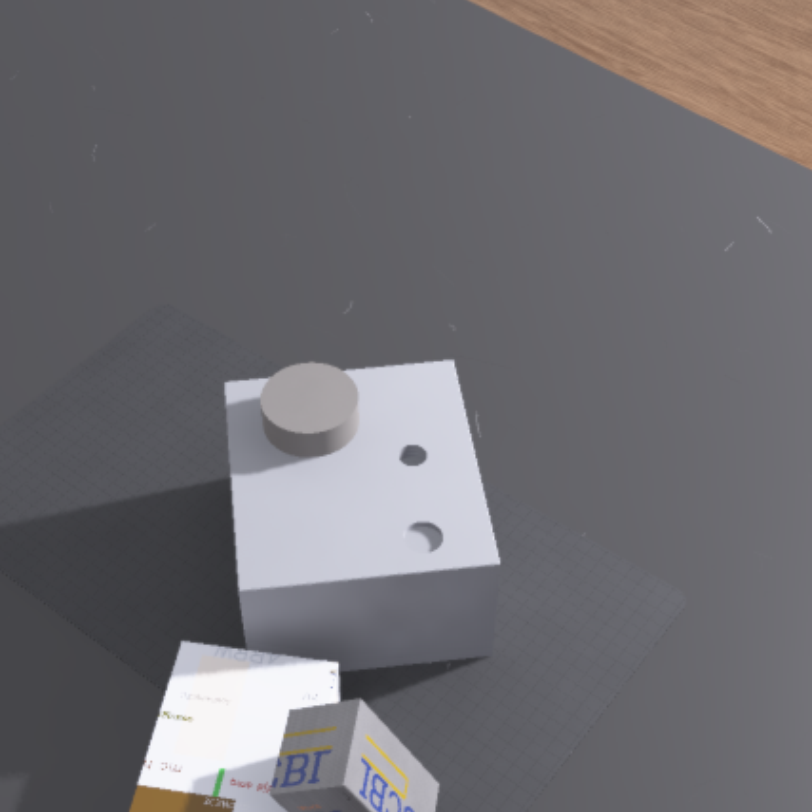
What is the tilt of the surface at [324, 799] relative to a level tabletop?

approximately 90 deg

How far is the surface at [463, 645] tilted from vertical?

approximately 0 deg

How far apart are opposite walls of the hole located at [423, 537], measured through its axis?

approximately 20 mm

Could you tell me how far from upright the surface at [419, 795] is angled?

approximately 29 deg

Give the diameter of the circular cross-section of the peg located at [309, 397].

approximately 51 mm

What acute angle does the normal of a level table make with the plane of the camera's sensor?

approximately 46 deg

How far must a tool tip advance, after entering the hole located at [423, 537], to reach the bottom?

approximately 4 mm

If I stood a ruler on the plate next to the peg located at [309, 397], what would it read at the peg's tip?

approximately 18 mm

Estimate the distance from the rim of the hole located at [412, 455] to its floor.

approximately 9 mm

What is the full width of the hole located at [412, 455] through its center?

approximately 15 mm

